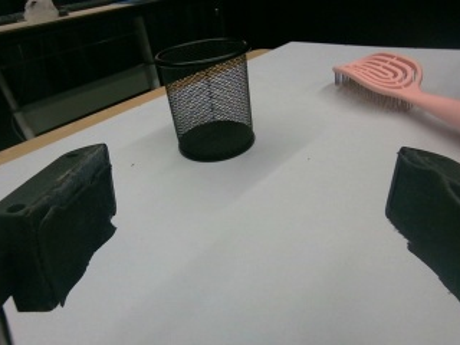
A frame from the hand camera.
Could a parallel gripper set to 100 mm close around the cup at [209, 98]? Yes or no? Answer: Yes.
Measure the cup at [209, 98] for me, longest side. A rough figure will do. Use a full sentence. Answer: The estimate for the length of the cup at [209, 98] is 126 mm.
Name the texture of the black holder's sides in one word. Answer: Mesh
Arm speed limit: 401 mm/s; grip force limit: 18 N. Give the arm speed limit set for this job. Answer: 401 mm/s
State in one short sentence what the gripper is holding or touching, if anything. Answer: The gripper isn't holding anything.
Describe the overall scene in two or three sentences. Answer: A white tabletop holds a black wire holder and a pink hairbrush. Two dark gripper fingers reach in from the left and right sides of the view. The background behind the table is mostly dark.
